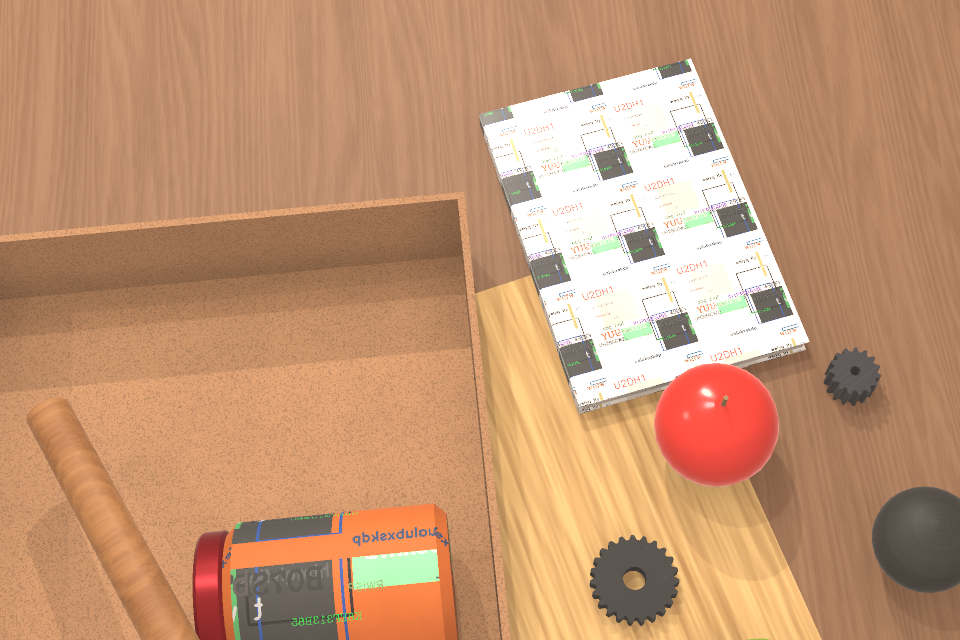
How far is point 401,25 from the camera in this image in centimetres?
97.7

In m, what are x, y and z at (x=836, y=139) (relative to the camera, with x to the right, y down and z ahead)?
(0.224, -0.114, 0.935)

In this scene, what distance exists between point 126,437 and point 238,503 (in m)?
0.079

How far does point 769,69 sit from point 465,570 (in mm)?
382

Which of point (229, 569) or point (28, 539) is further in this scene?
point (28, 539)

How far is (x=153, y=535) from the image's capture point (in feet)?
2.740

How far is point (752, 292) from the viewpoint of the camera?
87.8 centimetres

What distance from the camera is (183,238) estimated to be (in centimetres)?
84.8

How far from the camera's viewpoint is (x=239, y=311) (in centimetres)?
89.1

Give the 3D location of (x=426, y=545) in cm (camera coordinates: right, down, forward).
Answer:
(-2.7, 11.3, 74.4)

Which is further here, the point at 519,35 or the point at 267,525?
the point at 519,35

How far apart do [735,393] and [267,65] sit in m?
0.382

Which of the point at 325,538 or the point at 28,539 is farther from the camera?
the point at 28,539

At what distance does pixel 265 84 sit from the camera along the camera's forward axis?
0.960 m

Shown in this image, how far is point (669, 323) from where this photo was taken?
0.871 meters

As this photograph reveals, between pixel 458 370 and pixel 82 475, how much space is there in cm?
22.4

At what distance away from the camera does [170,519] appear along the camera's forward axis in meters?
0.839

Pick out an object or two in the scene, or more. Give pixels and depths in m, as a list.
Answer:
- ball (919,539): 0.774 m
